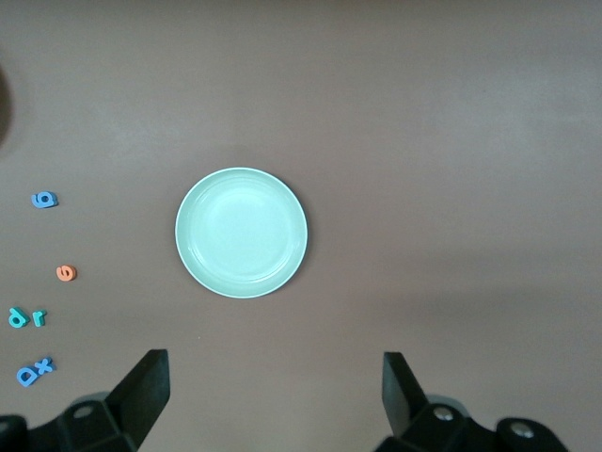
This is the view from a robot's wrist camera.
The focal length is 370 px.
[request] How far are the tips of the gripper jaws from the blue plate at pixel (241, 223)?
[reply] The fingertips are 41.5 cm from the blue plate at pixel (241, 223).
